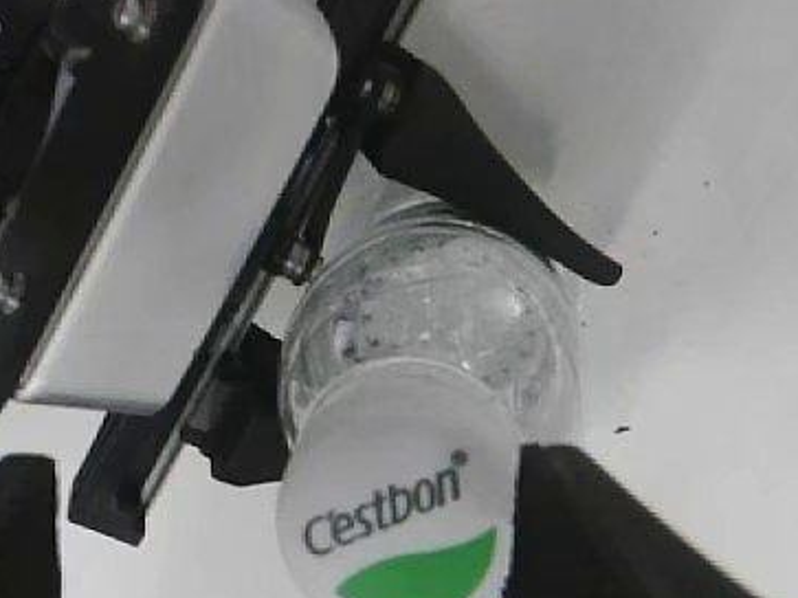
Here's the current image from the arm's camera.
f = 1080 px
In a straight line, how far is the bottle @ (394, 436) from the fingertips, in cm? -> 1.6
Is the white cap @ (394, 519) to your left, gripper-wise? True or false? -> false
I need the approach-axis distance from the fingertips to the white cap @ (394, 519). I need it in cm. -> 0.5
